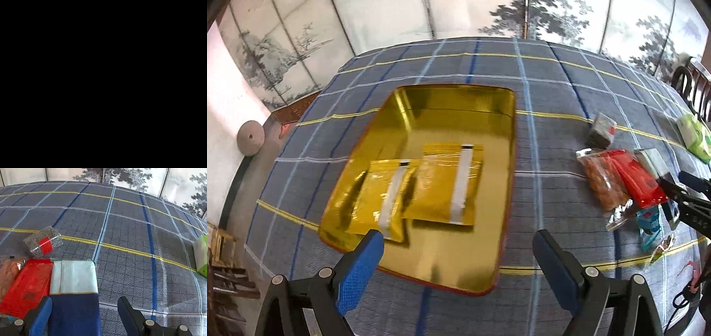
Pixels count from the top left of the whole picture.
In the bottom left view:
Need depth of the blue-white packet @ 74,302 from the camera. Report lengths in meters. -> 0.105 meters
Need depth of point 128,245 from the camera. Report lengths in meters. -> 0.234 meters
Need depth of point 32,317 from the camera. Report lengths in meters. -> 0.062 meters
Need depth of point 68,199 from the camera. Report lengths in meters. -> 0.338 meters
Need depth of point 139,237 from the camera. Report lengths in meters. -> 0.255 meters
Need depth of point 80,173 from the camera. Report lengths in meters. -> 0.819 meters
